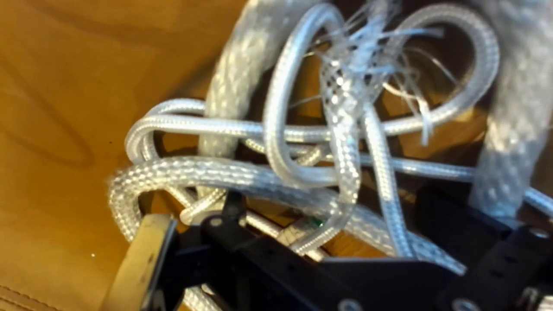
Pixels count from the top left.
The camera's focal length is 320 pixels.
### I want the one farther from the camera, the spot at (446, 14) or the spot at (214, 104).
The spot at (214, 104).

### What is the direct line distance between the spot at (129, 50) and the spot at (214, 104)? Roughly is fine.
47mm.

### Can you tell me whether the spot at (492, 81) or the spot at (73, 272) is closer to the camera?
The spot at (492, 81).

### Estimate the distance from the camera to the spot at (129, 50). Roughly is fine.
140mm.

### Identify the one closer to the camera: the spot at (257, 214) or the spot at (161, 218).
The spot at (161, 218).

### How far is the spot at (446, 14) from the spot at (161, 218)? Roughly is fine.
121mm.

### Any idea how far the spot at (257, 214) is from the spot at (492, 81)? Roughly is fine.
112mm.

